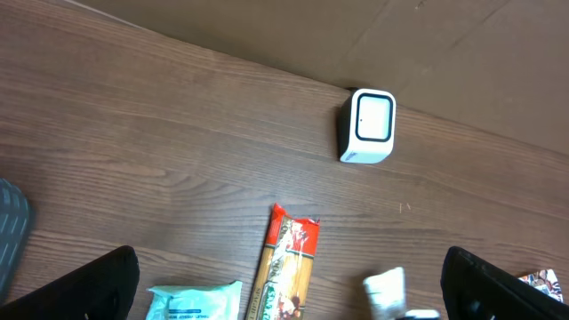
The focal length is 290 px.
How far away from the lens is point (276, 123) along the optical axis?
0.55 m

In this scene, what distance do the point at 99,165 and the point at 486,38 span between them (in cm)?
63.5

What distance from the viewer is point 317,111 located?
0.58m

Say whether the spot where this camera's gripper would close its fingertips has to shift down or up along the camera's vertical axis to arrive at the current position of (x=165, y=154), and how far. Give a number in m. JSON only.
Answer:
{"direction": "up", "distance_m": 0.045}

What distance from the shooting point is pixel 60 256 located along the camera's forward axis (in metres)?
0.41

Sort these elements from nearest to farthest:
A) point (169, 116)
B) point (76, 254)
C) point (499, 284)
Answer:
point (499, 284) → point (76, 254) → point (169, 116)

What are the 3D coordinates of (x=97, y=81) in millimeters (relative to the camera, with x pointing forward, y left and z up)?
(492, 326, 137)

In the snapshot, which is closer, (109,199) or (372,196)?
(109,199)

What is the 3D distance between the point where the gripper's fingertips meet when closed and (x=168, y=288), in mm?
395

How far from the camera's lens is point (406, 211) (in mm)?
569

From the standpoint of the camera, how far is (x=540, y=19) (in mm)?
393

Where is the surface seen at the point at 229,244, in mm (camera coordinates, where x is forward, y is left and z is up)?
(468, 92, -136)

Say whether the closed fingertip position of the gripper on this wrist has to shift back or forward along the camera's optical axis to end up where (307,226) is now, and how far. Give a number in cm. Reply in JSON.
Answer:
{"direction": "forward", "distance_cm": 37.7}

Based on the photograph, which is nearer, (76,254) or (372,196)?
(76,254)

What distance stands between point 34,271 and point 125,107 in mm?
273

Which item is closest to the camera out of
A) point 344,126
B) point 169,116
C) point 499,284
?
point 499,284

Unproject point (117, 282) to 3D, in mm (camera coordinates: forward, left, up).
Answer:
(84, 50, -36)

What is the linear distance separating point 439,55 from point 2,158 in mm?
707

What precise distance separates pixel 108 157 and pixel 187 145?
0.12m

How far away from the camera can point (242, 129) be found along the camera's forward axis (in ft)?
1.75

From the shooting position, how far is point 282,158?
535mm

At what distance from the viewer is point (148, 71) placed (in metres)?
0.52

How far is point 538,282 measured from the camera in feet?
1.93

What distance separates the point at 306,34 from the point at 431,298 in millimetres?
527

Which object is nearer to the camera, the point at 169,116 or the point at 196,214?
the point at 196,214

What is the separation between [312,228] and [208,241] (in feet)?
0.56

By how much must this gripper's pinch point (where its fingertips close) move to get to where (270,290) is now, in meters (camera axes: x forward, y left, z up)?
(0.339, 0.023, -0.161)
